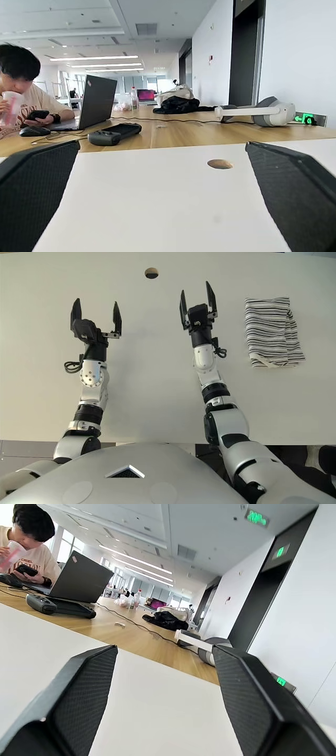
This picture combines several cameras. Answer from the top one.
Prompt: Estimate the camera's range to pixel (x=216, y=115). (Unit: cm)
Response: roughly 75.7 centimetres

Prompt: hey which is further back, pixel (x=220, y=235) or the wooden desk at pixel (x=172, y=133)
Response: the wooden desk at pixel (x=172, y=133)

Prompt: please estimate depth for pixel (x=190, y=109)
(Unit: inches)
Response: roughly 48.6 inches

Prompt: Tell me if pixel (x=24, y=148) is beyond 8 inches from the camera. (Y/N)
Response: Y

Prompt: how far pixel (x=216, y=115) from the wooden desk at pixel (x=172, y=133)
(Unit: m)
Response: roughly 0.247 metres

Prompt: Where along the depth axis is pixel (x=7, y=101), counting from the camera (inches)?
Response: roughly 29.2 inches

